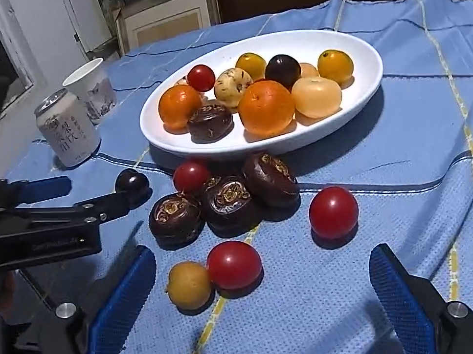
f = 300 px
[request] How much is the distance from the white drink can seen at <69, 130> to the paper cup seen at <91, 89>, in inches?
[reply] 3.8
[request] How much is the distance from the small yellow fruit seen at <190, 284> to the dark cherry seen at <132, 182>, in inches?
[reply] 4.7
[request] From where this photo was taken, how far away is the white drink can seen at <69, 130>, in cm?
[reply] 30.7
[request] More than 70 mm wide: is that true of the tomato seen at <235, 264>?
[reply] No.
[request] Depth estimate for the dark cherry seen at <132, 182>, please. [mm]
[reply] 239
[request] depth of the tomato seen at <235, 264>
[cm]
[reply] 15.9
